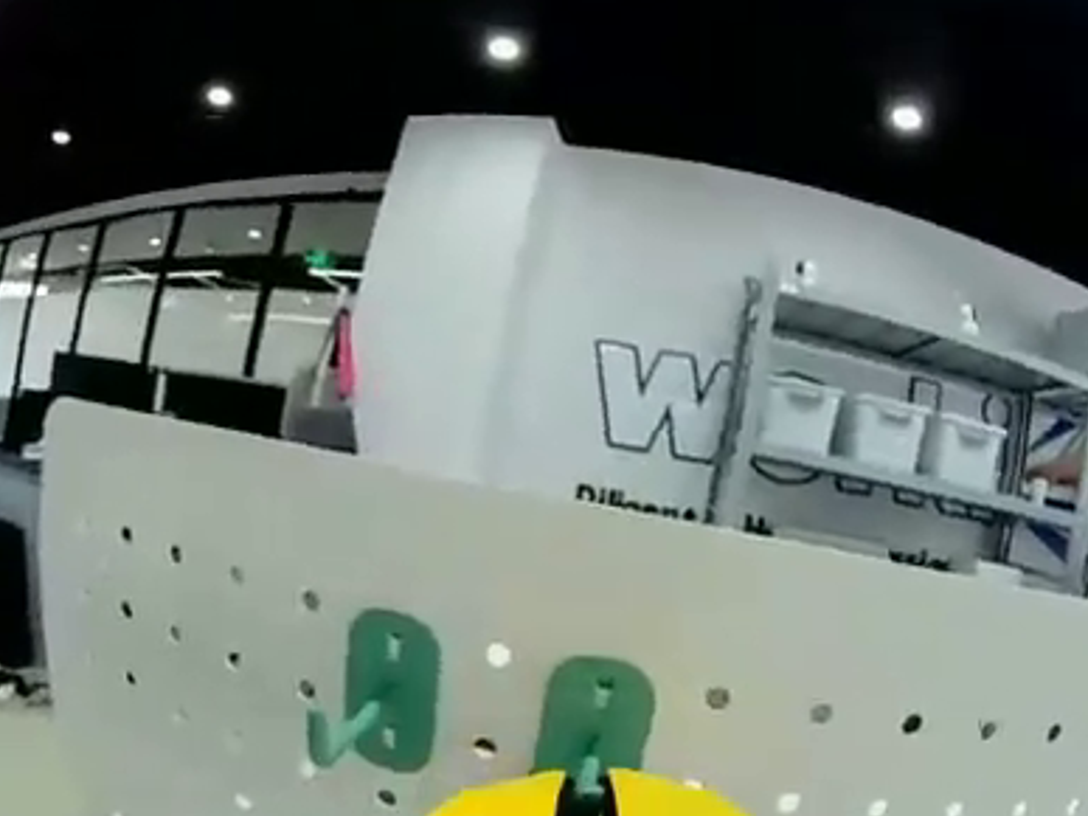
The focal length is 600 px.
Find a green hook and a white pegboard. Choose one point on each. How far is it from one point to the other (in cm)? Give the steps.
Green hook: pixel (594, 721), depth ≈ 13.2 cm
White pegboard: pixel (943, 758), depth ≈ 12.3 cm
Offset across the image ≈ 9.2 cm
Depth offset = 13.2 − 12.3 = 0.9 cm
Straight-line distance = √(offset across the image² + depth offset²) = √(9.2² + 0.9²) = 9.2 cm
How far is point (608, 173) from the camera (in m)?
2.493
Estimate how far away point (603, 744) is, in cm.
13.2
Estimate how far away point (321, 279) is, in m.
3.100
